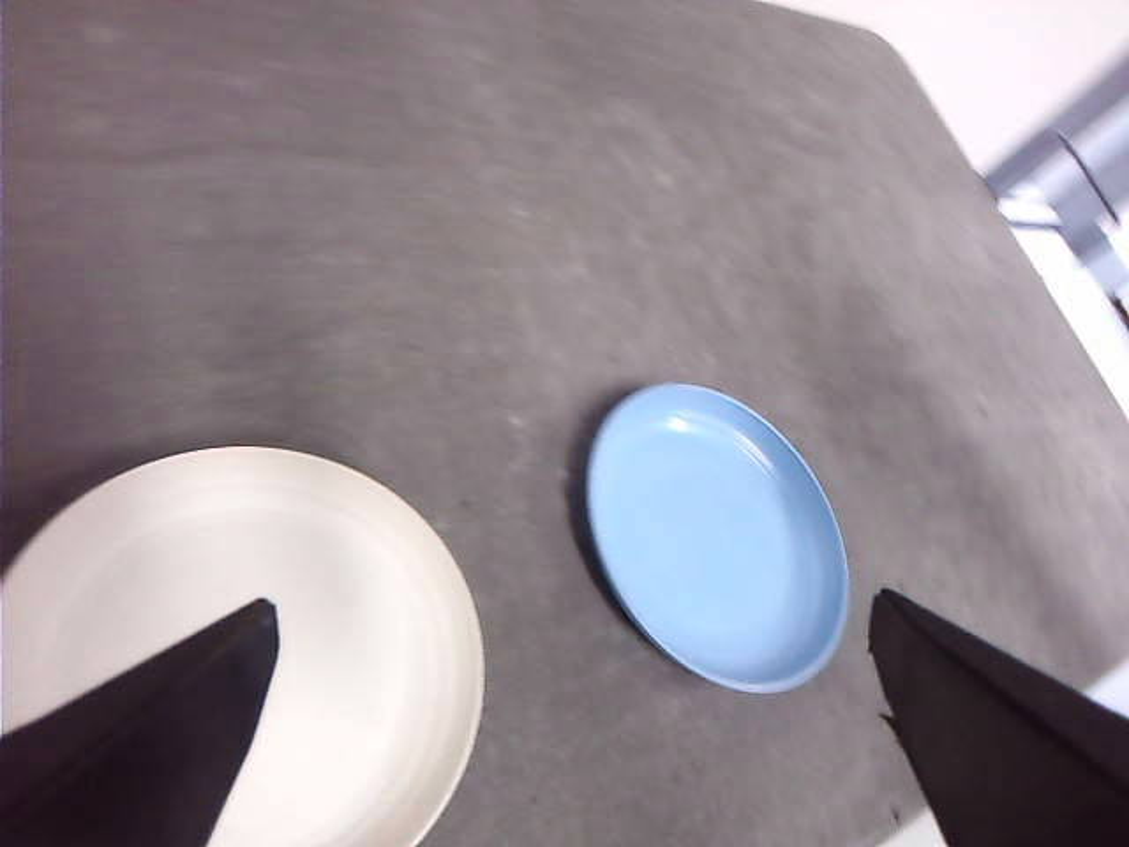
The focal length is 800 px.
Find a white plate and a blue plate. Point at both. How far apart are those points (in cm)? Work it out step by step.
White plate: at (362, 745), depth ≈ 37.0 cm
Blue plate: at (718, 542), depth ≈ 52.2 cm
Difference across the image ≈ 20.3 cm
Depth difference = 52.2 - 37.0 = 15.2 cm
Distance = √(difference across the image² + depth difference²) = √(20.3² + 15.2²) = 25.4 cm
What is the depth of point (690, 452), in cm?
54.5
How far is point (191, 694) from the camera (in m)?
0.099
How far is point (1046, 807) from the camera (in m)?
0.083
